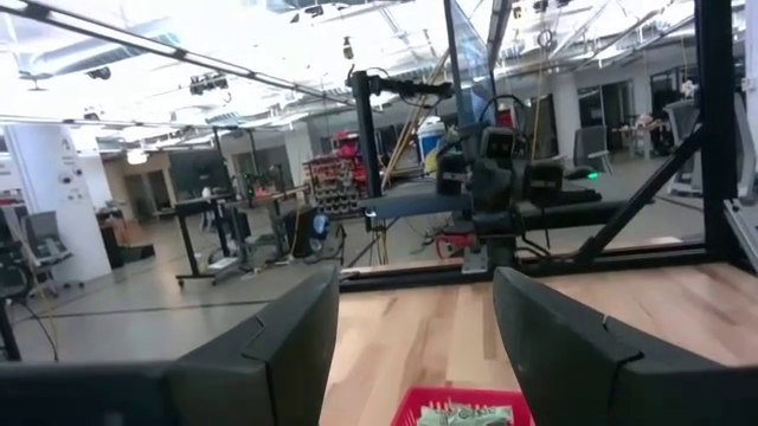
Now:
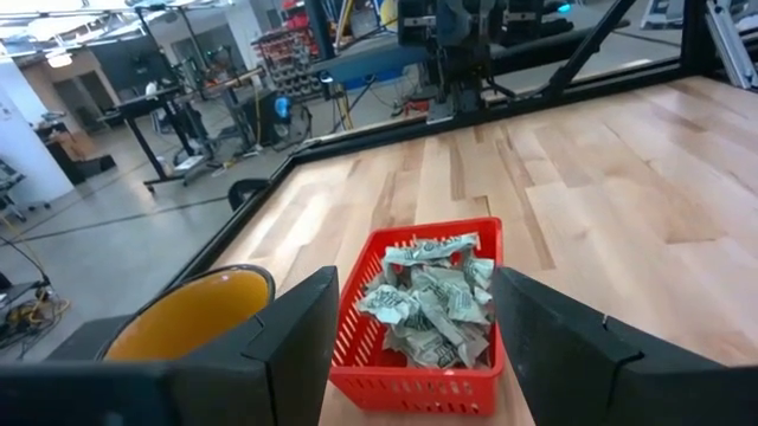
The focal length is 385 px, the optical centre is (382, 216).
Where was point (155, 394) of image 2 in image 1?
on the gripper
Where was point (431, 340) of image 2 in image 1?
out of view
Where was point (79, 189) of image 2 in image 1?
[115, 274]
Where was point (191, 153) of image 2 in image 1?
[226, 253]
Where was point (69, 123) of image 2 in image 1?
[126, 211]
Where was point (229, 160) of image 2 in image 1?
[260, 266]
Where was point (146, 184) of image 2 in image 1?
[178, 277]
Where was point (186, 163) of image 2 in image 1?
[220, 263]
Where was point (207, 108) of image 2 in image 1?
[252, 214]
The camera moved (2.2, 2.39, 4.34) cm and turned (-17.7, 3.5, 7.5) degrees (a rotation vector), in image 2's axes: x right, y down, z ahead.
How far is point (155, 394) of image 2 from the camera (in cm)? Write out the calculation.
Same point in image 1: it moves with the camera, so can't triangulate
Estimated depth ≈ 3.5 cm
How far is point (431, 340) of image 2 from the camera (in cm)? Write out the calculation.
Same point in image 1: out of view, so can't triangulate
Estimated depth ≈ 23.2 cm
